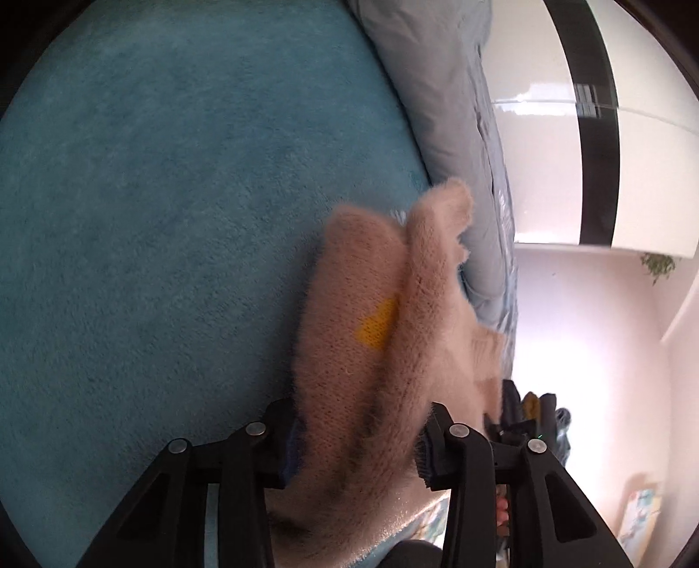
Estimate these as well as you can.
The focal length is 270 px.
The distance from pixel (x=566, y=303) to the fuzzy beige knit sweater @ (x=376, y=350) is 261 cm.
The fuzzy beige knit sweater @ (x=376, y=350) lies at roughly 10 cm from the camera.
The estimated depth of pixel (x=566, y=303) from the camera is 185 cm.
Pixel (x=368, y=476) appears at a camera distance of 8 cm.
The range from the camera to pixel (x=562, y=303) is 187 cm.
